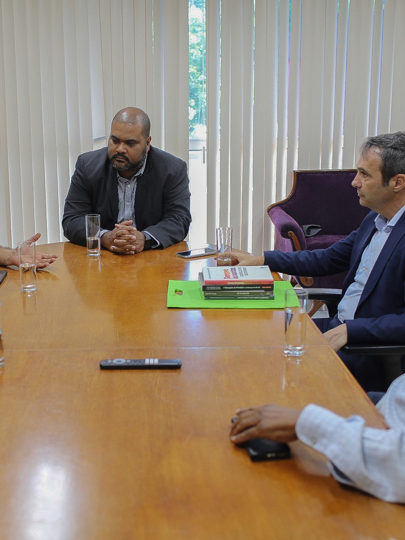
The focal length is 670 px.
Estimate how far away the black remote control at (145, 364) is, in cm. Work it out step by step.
Edge pixels: (99, 363), (181, 363)
Physical size across the view: about 19.0 cm
Size in pixels = 181 - 99 = 82 px
Distance from the camera = focal length * physical size / size in pixels = 670 * 19.0 / 82 = 155.2 cm
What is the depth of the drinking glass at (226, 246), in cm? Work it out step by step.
Edge pixels: (225, 226), (225, 265)
Physical size across the view: about 14.8 cm
Size in pixels = 265 - 226 = 39 px
Distance from the camera = focal length * physical size / size in pixels = 670 * 14.8 / 39 = 254.3 cm
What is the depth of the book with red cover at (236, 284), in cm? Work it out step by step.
Edge pixels: (199, 283), (274, 281)
Physical size across the view: about 23.8 cm
Size in pixels = sqrt((274 - 199)^2 + (283 - 281)^2) = 75 px
Distance from the camera = focal length * physical size / size in pixels = 670 * 23.8 / 75 = 212.6 cm
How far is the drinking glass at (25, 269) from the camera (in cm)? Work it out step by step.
Edge pixels: (25, 241), (28, 291)
Physical size across the view: about 17.5 cm
Size in pixels = sqrt((28 - 25)^2 + (291 - 241)^2) = 50 px
Distance from the camera = focal length * physical size / size in pixels = 670 * 17.5 / 50 = 234.5 cm
